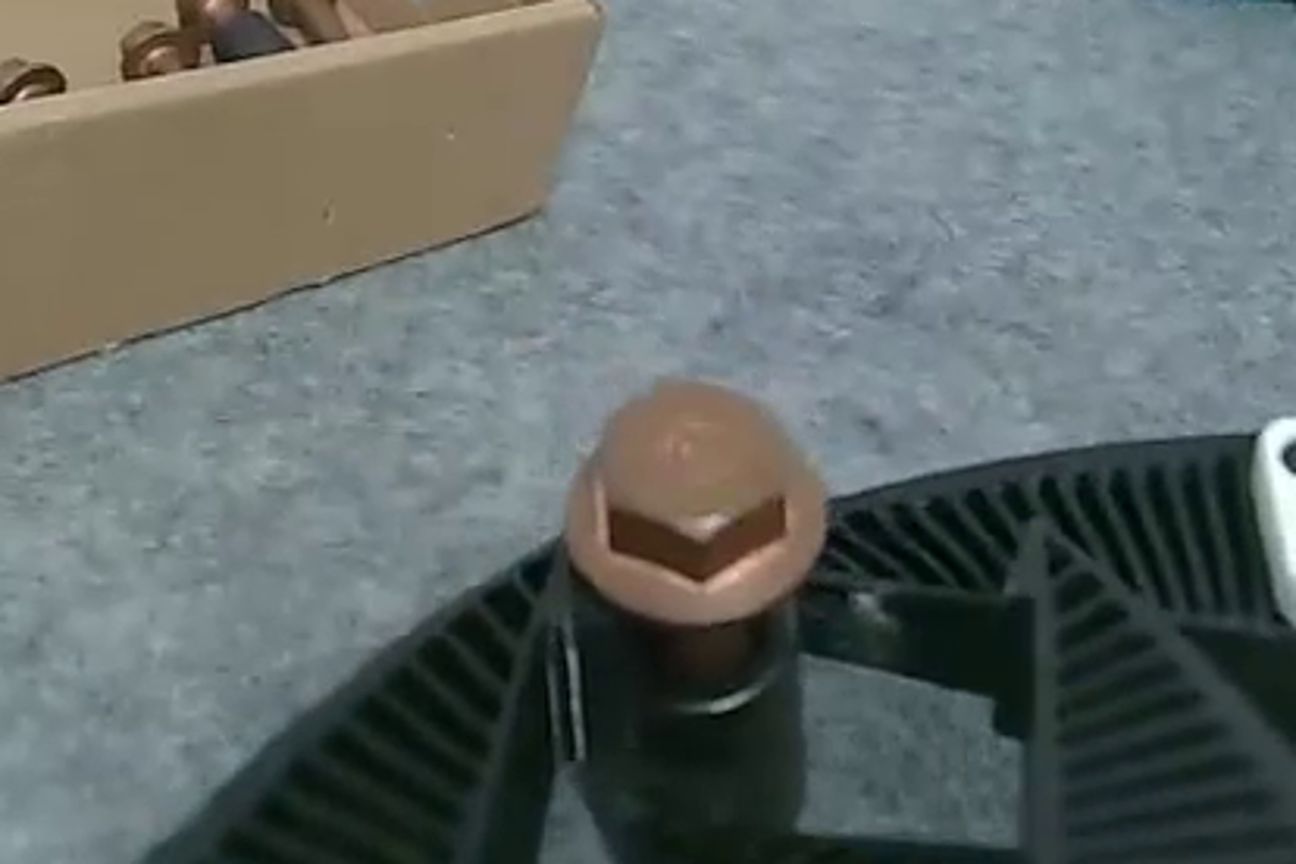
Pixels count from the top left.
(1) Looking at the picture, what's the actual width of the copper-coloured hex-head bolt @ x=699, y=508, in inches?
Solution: 0.7 in.
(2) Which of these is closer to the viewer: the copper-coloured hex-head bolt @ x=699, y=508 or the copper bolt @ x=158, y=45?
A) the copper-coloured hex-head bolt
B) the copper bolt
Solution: A)
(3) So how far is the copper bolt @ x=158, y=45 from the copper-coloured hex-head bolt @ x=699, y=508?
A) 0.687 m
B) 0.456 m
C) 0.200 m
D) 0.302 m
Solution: D)
